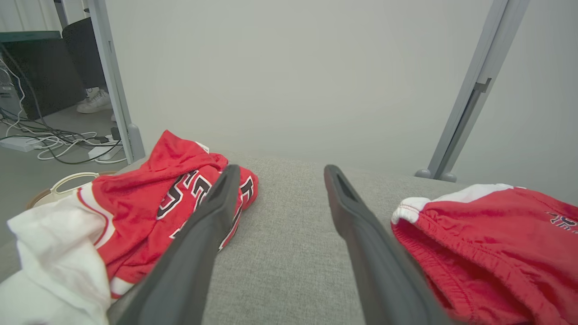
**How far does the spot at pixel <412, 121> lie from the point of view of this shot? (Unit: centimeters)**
57cm

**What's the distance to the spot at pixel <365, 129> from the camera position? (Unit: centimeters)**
61cm

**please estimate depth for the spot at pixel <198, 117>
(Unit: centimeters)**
69cm

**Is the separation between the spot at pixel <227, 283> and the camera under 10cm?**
no

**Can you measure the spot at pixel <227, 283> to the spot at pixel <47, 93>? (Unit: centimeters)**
191cm

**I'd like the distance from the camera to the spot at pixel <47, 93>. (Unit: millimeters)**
1293mm

